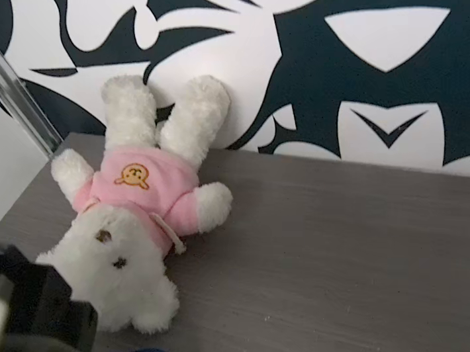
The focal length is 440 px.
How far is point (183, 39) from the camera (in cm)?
53.9
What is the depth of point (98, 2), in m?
0.548
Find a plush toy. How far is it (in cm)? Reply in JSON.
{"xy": [142, 203], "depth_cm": 49.2}
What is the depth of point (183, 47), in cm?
54.6
